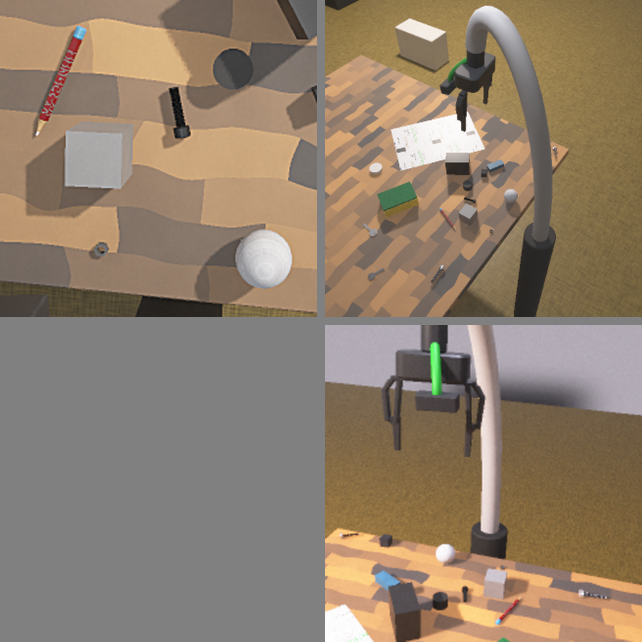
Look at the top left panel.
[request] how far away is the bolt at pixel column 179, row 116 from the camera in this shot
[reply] ~37.7 centimeters.
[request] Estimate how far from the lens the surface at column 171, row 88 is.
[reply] ~37.2 centimeters.
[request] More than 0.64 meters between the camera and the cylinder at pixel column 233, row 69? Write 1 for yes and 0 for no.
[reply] 0
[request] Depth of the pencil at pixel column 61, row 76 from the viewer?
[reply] ~38.5 centimeters.
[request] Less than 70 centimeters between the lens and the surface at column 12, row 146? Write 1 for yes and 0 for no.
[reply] 1
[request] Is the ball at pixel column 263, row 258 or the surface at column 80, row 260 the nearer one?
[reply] The ball at pixel column 263, row 258.
